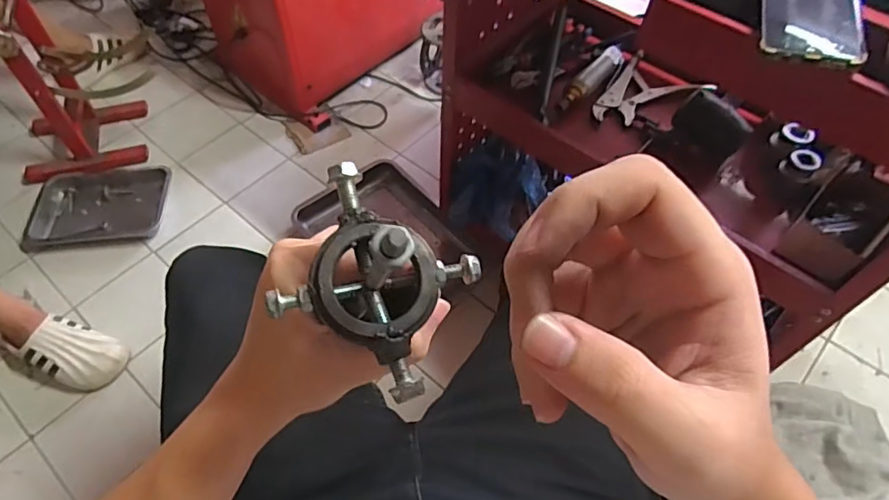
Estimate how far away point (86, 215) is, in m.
1.278
